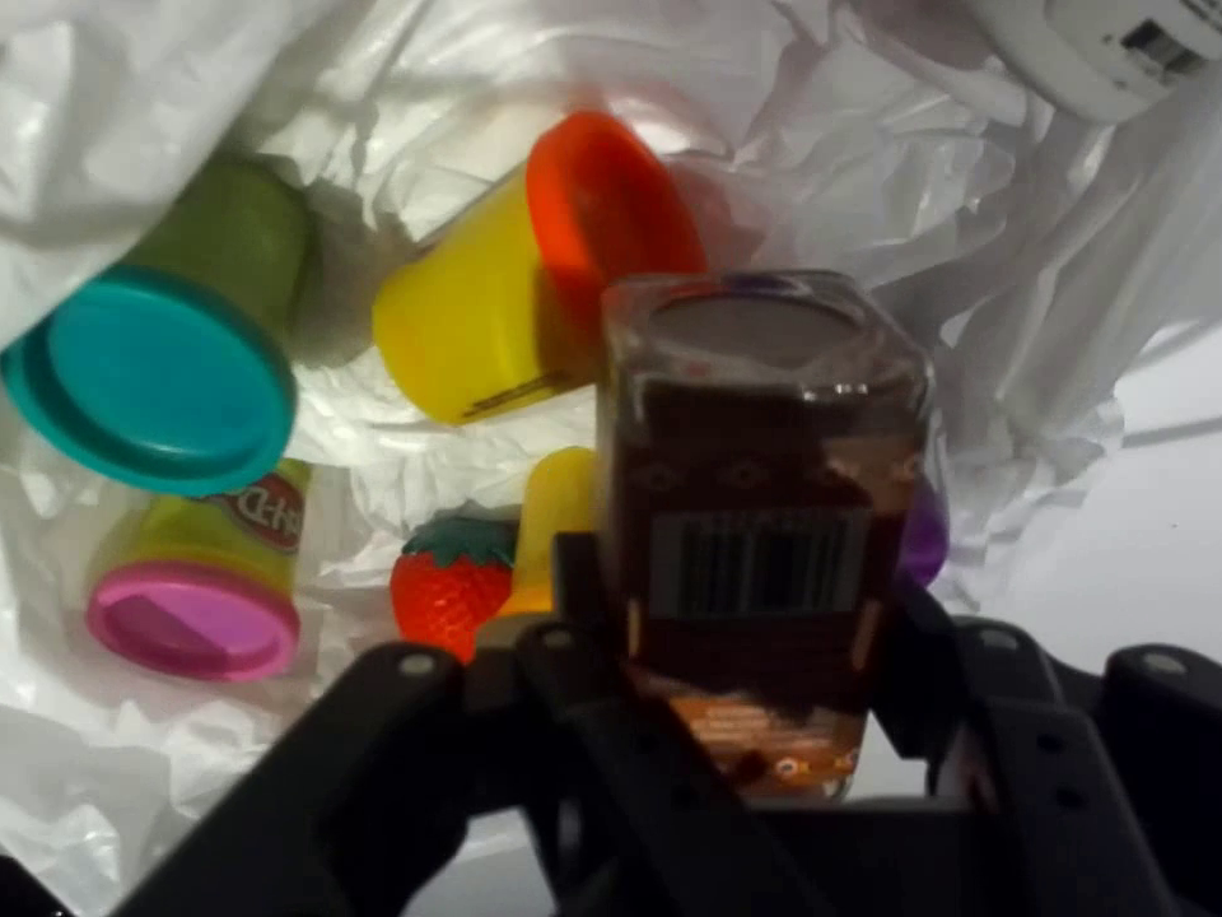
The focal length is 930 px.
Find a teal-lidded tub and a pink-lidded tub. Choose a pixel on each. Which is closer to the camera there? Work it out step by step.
Teal-lidded tub: pixel (158, 381), depth ≈ 16.6 cm
Pink-lidded tub: pixel (199, 618), depth ≈ 22.8 cm
Depths: 16.6 < 22.8
Closer to the camera: teal-lidded tub
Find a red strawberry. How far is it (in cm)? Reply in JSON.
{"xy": [449, 592], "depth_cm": 24.8}
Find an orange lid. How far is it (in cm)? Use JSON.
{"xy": [607, 204], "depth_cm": 16.4}
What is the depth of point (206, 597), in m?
0.22
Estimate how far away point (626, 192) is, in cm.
16.9
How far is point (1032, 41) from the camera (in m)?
0.16
